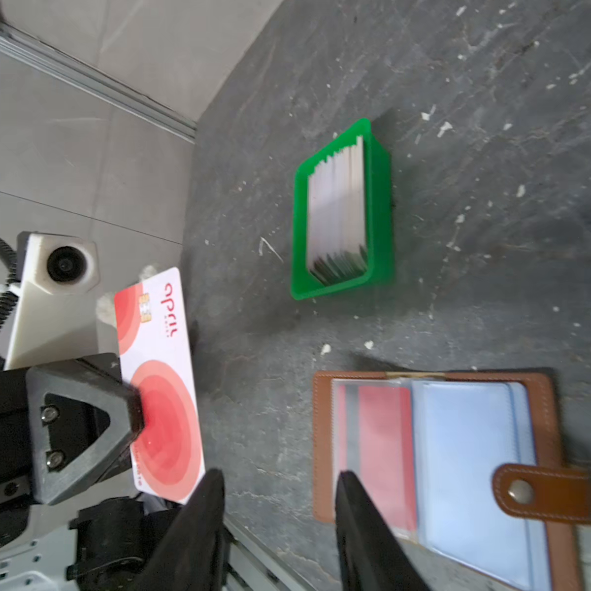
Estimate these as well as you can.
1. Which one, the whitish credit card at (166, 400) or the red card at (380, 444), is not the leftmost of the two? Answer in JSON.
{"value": "the red card"}
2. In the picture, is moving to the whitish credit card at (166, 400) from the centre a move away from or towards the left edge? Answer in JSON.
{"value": "towards"}
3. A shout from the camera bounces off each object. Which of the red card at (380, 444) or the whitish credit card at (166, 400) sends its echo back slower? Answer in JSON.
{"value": "the red card"}
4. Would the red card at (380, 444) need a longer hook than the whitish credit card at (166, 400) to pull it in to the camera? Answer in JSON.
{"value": "yes"}
